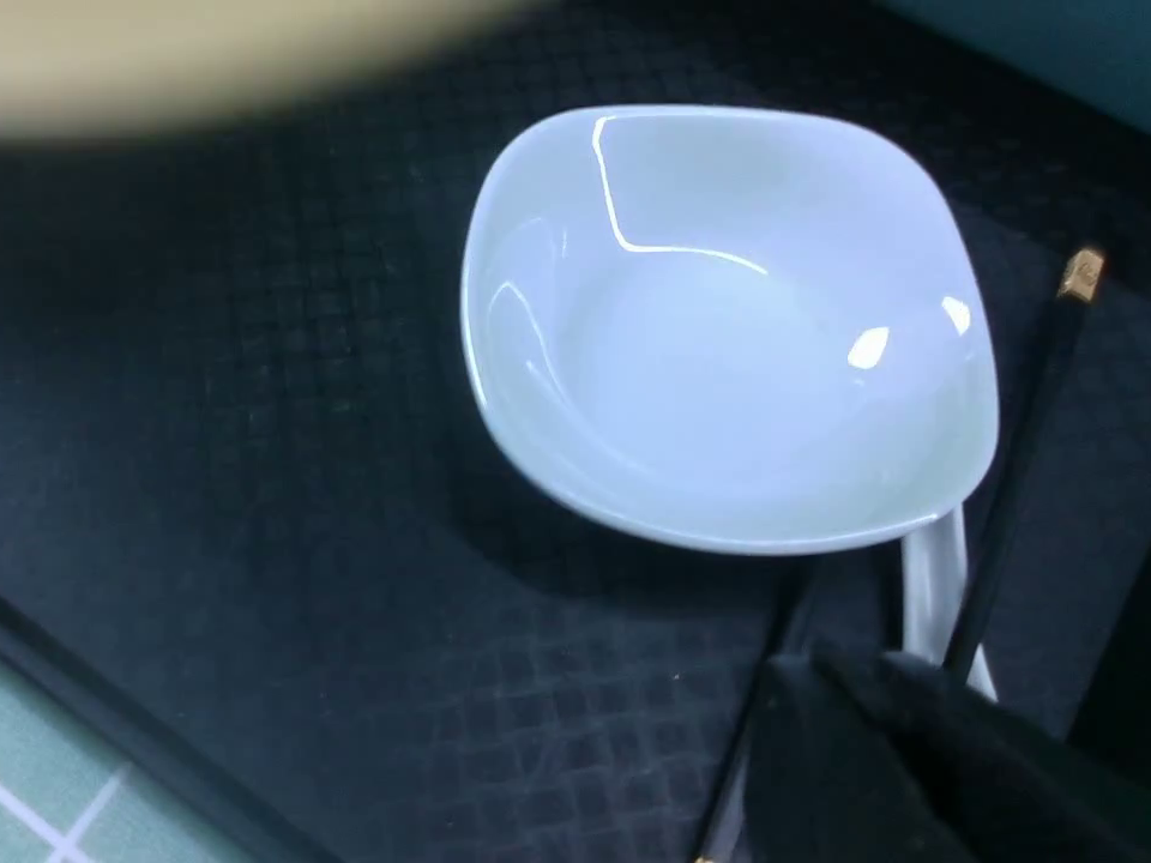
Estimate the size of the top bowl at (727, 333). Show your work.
True size ≈ 13.2 cm
Edge pixels: (463, 330), (987, 330)
Apparent size = 987 - 463 = 524 px
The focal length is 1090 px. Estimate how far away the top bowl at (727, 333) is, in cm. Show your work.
Distance from the camera = focal length * true size / apparent size = 1090 * 13.2 / 524 = 27.5 cm
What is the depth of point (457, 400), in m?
0.289
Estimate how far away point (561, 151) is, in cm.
28.8
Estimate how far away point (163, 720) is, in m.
0.250
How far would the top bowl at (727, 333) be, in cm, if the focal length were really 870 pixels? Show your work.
Distance from the camera = focal length * true size / apparent size = 870 * 13.2 / 524 = 21.9 cm
